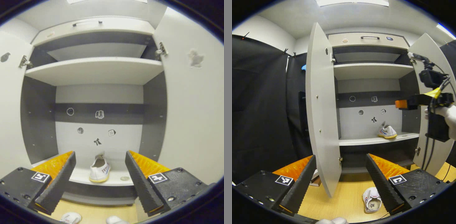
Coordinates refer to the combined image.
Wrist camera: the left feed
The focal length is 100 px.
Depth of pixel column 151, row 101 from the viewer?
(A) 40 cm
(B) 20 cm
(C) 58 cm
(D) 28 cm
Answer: (A)
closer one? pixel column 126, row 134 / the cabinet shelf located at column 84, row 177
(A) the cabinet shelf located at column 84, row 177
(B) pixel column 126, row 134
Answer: (A)
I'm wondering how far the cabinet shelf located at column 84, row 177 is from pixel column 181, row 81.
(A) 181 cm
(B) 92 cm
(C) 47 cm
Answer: (C)
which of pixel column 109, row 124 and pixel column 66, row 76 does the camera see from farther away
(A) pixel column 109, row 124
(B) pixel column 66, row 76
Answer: (A)
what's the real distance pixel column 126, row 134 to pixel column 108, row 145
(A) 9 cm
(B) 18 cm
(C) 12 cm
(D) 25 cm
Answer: (C)
